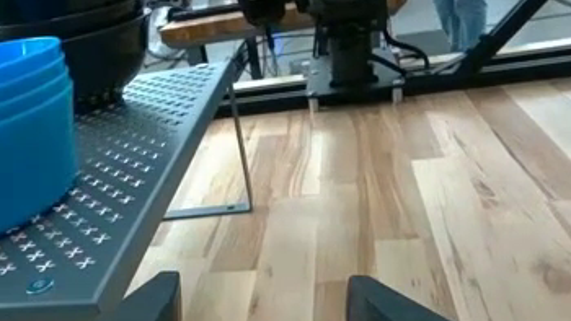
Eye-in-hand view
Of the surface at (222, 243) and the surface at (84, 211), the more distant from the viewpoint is the surface at (222, 243).
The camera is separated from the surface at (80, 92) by 13.6 in.
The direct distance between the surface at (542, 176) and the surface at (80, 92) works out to 15.2 in.
